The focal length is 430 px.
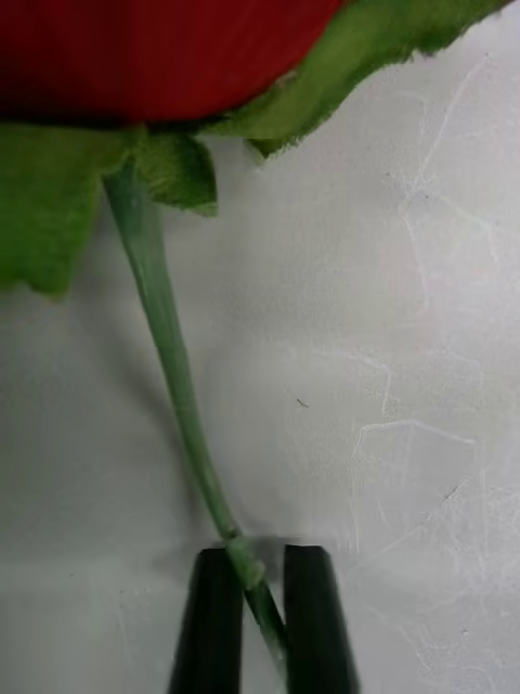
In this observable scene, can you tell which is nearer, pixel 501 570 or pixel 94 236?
pixel 94 236

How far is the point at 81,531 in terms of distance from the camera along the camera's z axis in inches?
3.95

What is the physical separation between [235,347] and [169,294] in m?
0.018

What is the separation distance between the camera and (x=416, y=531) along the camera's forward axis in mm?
104

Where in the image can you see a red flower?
[152, 55]

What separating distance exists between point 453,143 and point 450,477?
2.91 inches

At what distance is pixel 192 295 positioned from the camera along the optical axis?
8.9 cm

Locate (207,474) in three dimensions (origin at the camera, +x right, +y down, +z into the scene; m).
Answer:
(-0.011, 0.029, 0.098)

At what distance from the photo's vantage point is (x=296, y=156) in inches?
3.31

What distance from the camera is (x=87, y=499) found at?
98mm

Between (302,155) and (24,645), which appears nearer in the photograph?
(302,155)

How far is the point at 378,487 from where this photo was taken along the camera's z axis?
0.330 feet

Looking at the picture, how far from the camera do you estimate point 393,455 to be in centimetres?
9.9

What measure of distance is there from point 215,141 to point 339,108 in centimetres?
2.5

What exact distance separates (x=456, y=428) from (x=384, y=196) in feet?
0.180

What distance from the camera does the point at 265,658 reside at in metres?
0.110

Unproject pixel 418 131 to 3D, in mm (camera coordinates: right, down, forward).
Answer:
(33, -43, 84)

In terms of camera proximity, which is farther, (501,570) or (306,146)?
(501,570)
